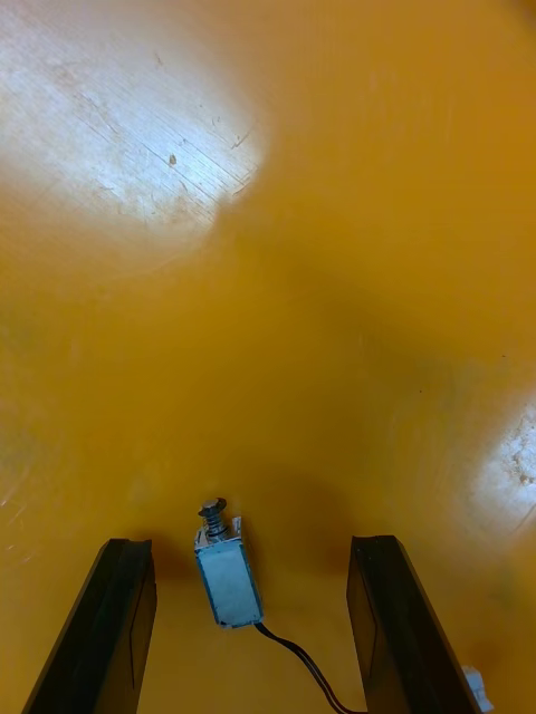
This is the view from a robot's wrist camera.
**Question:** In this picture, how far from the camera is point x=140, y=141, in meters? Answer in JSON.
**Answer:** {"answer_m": 0.090}

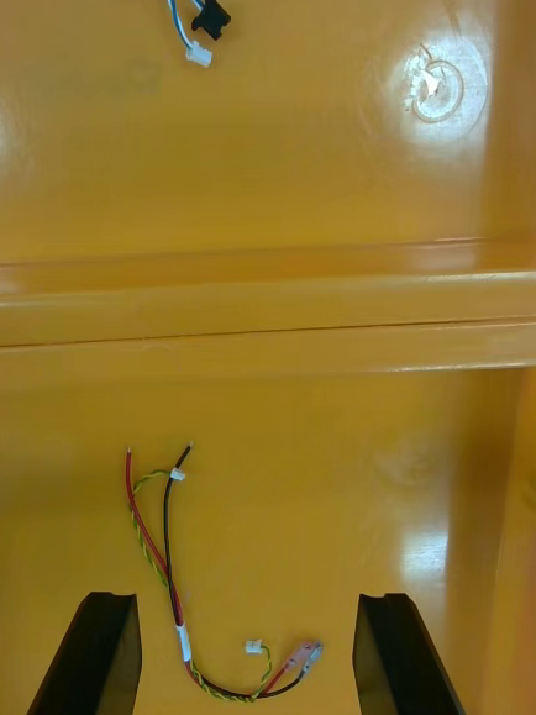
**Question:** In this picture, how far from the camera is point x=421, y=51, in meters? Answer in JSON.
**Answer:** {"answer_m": 0.185}

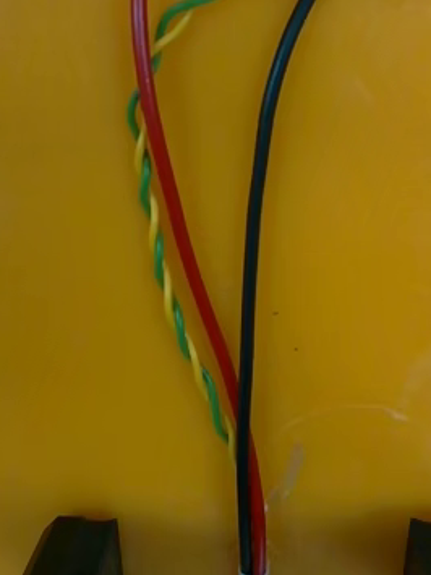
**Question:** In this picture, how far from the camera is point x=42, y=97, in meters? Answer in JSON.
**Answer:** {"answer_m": 0.083}

